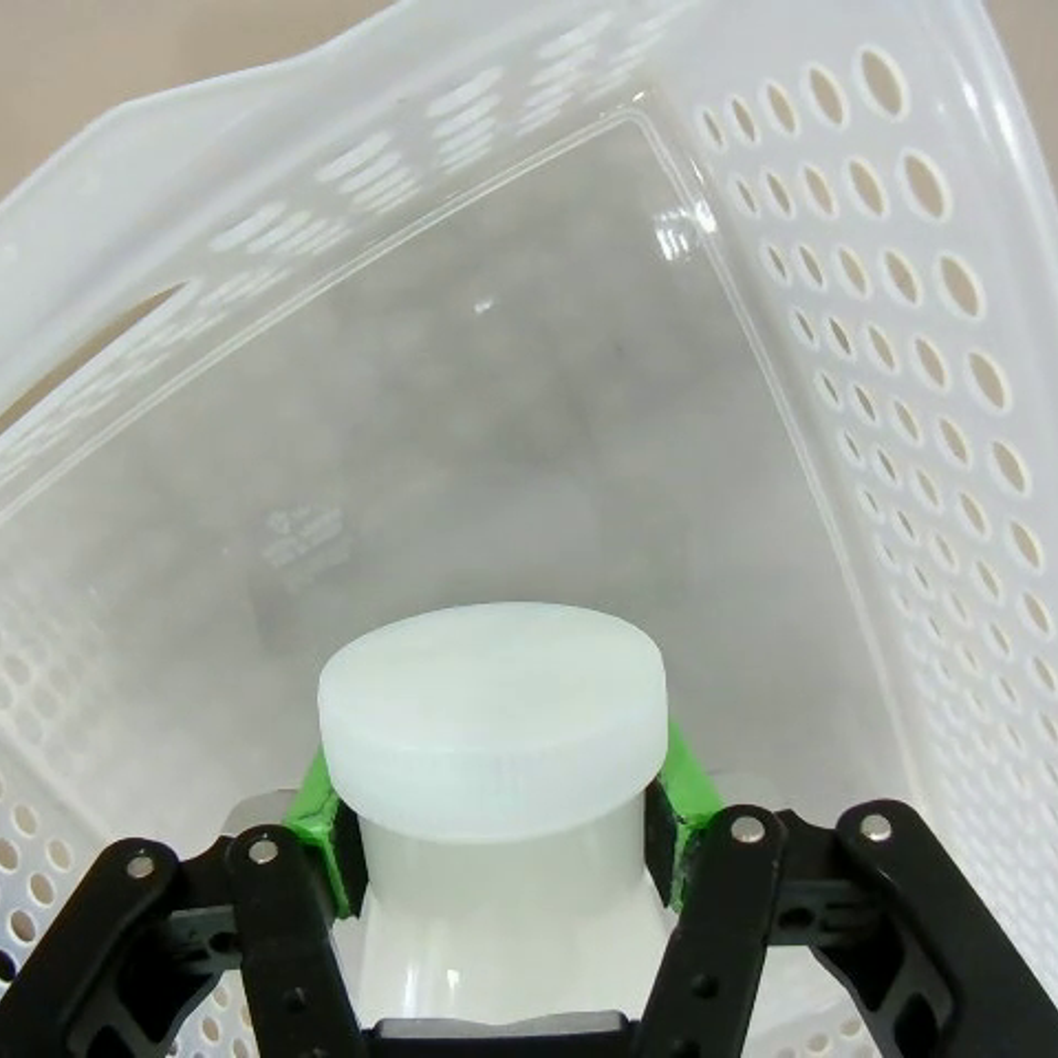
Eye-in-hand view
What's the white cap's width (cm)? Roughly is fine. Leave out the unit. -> 5
